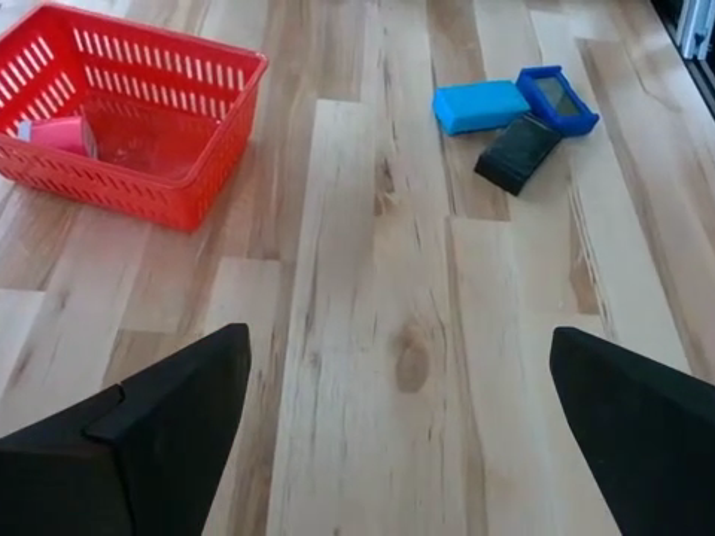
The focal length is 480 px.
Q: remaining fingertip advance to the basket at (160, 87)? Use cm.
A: Looks like 24.5 centimetres.
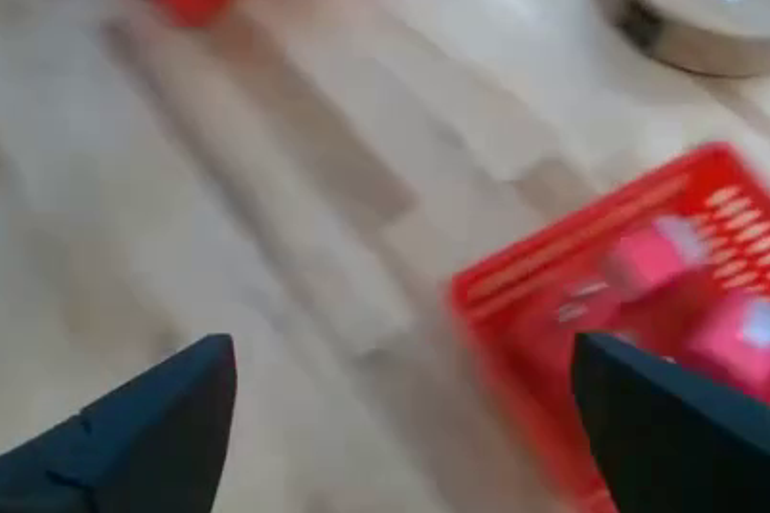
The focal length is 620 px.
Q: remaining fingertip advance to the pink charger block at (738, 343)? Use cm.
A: Looks like 14.2 centimetres.
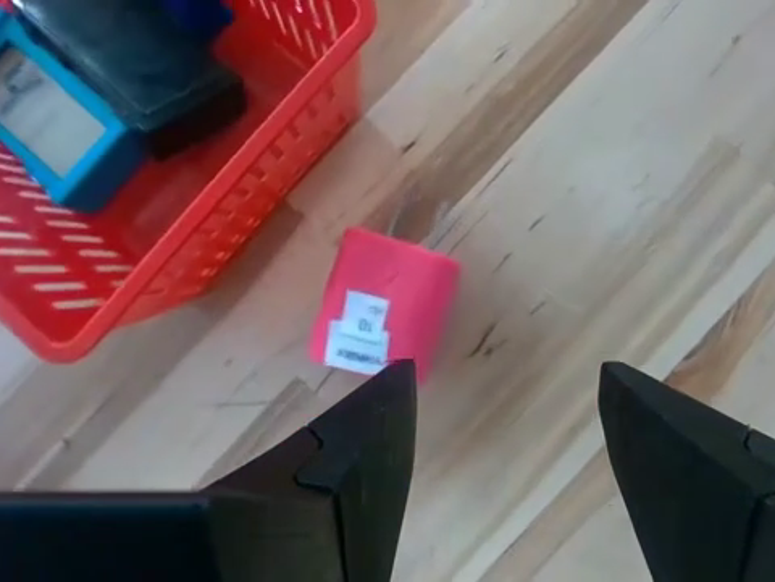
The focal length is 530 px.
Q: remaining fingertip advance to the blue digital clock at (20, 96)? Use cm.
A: Looks like 8.0 centimetres.
